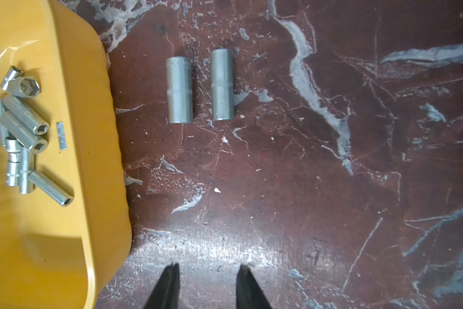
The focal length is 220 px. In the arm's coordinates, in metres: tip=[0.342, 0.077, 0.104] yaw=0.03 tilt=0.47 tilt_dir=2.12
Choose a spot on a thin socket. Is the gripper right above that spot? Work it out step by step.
Thin socket: at (40, 180)
Where the gripper would land: (234, 209)
Gap right in the picture ≈ -0.193 m
Gap up in the picture ≈ 0.015 m
Picture right, in the arm's axes = (cos(yaw), sin(yaw)) = (cos(0.03), sin(0.03)) = (1.000, 0.030)
Picture up, in the arm's axes = (-sin(yaw), cos(yaw)) = (-0.030, 1.000)
Move = gap right · picture right + gap up · picture up = -0.193 · (1.000, 0.030) + 0.015 · (-0.030, 1.000) = (-0.193, 0.009) m
Goal = tip + move = (0.342, 0.077) + (-0.193, 0.009) = (0.149, 0.086) m
Distance to move = √((-0.193)² + 0.009²) = 0.193 m
Lined up (within 0.02 m)? 0.193 ≥ 0.02, so no
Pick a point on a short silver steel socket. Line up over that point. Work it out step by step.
Short silver steel socket: at (22, 111)
Where the gripper would land: (234, 209)
Gap right in the picture ≈ -0.204 m
Gap up in the picture ≈ 0.077 m
Picture right, in the arm's axes = (cos(yaw), sin(yaw)) = (cos(0.03), sin(0.03)) = (1.000, 0.030)
Picture up, in the arm's axes = (-sin(yaw), cos(yaw)) = (-0.030, 1.000)
Move = gap right · picture right + gap up · picture up = -0.204 · (1.000, 0.030) + 0.077 · (-0.030, 1.000) = (-0.206, 0.071) m
Goal = tip + move = (0.342, 0.077) + (-0.206, 0.071) = (0.136, 0.148) m
Distance to move = √((-0.206)² + 0.071²) = 0.218 m
Lined up to begin with (within 0.02 m)? 0.218 ≥ 0.02, so no
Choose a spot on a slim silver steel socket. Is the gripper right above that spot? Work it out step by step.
Slim silver steel socket: at (29, 140)
Where the gripper would land: (234, 209)
Gap right in the picture ≈ -0.197 m
Gap up in the picture ≈ 0.052 m
Picture right, in the arm's axes = (cos(yaw), sin(yaw)) = (cos(0.03), sin(0.03)) = (1.000, 0.030)
Picture up, in the arm's axes = (-sin(yaw), cos(yaw)) = (-0.030, 1.000)
Move = gap right · picture right + gap up · picture up = -0.197 · (1.000, 0.030) + 0.052 · (-0.030, 1.000) = (-0.199, 0.046) m
Goal = tip + move = (0.342, 0.077) + (-0.199, 0.046) = (0.143, 0.123) m
Distance to move = √((-0.199)² + 0.046²) = 0.204 m
Lined up (within 0.02 m)? 0.204 ≥ 0.02, so no
